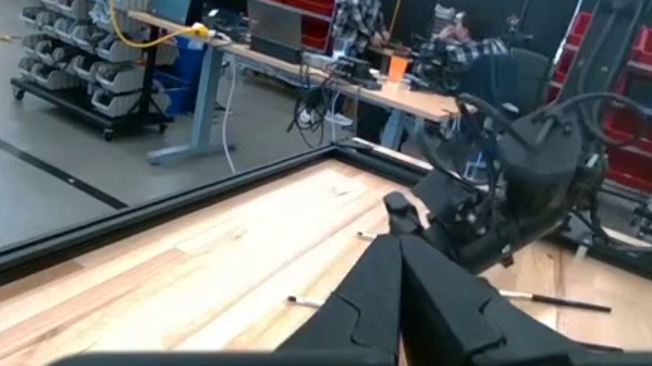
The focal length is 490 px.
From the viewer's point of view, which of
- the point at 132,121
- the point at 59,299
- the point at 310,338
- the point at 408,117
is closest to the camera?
the point at 310,338

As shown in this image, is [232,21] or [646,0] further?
[232,21]

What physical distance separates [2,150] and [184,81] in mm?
1176

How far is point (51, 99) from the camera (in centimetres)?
303.9

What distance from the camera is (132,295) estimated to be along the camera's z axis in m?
0.386

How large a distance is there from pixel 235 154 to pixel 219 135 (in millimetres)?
308

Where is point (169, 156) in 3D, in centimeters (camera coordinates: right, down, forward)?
(-89.6, -15.6, 285.4)

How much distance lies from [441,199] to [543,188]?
83mm

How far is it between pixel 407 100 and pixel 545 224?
5.592 ft

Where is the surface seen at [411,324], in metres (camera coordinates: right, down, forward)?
(0.016, 0.026, 0.087)

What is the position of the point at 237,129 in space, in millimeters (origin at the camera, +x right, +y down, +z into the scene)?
(-626, -384, 3488)

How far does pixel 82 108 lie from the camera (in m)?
2.980

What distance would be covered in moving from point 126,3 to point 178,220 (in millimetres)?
2521

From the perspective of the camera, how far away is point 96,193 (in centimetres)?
230.8

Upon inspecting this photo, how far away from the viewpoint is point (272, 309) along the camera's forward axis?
0.406 meters

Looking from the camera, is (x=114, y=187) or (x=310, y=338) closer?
(x=310, y=338)

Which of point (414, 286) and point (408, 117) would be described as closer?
point (414, 286)

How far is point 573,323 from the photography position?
493 millimetres

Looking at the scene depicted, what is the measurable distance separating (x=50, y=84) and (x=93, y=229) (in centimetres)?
315.2

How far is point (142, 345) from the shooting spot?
1.110ft

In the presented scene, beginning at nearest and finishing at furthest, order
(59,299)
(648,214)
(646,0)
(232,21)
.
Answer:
(59,299), (646,0), (232,21), (648,214)

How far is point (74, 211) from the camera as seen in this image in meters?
2.131

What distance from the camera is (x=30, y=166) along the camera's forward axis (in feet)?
7.922
